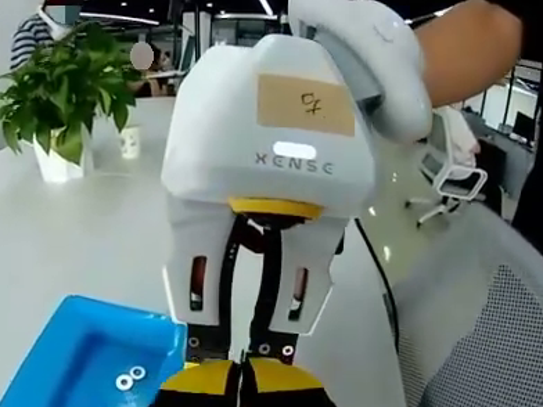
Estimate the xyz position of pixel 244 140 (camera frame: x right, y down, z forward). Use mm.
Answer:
(-6, -15, 67)

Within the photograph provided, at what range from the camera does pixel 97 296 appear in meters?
0.278

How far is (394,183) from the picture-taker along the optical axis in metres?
2.787

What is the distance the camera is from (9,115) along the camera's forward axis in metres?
0.368

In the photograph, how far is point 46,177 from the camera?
1.691ft

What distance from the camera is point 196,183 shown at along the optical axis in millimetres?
71

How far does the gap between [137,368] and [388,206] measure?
7.775ft

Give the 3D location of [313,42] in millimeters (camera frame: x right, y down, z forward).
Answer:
(13, -47, 75)

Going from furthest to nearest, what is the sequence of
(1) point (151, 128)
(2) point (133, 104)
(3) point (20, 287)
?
(1) point (151, 128), (2) point (133, 104), (3) point (20, 287)

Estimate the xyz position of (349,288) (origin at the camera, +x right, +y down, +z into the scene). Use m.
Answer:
(0.098, 0.103, 0.342)

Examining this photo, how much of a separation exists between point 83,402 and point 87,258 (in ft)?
0.696

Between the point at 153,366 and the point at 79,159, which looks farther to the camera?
the point at 79,159

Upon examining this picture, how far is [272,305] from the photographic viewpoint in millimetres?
134

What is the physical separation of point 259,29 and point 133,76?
5.029m

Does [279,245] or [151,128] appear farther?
[151,128]

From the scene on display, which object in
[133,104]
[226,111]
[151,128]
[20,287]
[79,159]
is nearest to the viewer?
[226,111]

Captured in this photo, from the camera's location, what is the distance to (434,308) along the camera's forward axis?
0.273 m

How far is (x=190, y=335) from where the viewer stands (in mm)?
128

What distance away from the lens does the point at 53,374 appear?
16.6 cm

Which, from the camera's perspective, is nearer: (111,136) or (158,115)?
(111,136)

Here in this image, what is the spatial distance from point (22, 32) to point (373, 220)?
242.3cm

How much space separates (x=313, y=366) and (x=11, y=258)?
17.03 inches

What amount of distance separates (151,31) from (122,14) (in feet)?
2.103
